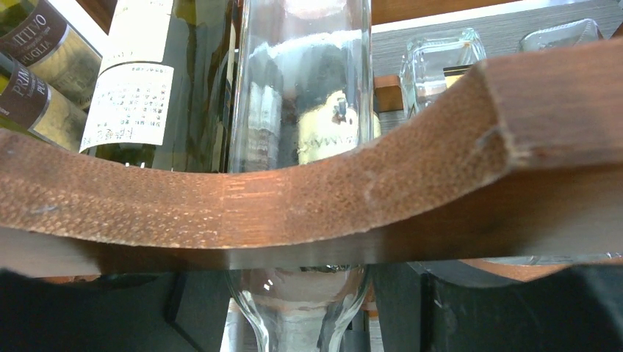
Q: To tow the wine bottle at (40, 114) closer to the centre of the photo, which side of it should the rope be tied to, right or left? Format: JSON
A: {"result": "right"}
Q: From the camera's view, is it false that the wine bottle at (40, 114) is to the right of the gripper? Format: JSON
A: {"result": "yes"}
